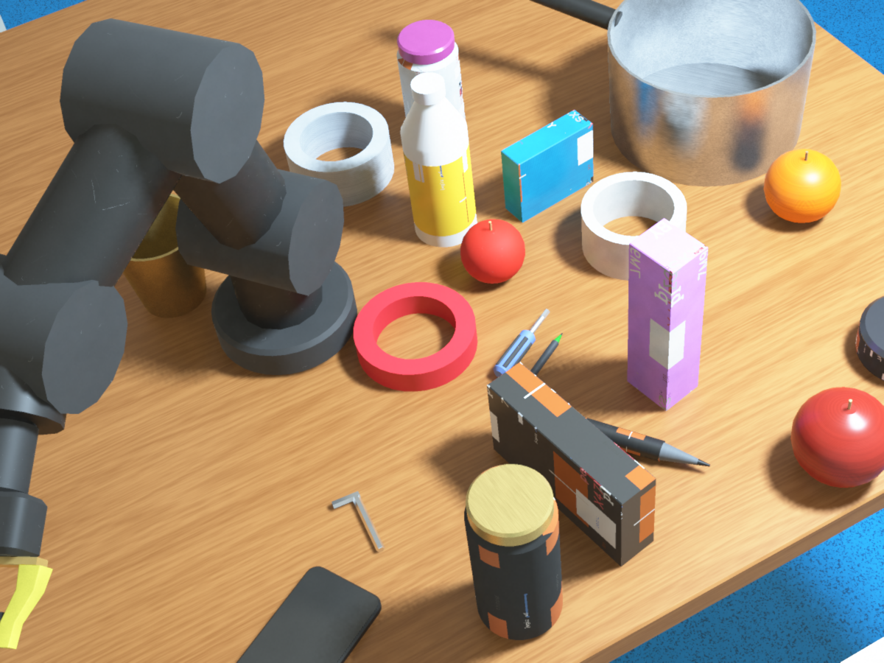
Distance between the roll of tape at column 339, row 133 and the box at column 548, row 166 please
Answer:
0.24 metres
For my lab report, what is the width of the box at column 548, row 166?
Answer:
0.10 metres
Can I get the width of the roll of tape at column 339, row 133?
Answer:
0.10 metres
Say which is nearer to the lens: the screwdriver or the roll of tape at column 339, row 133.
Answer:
the screwdriver
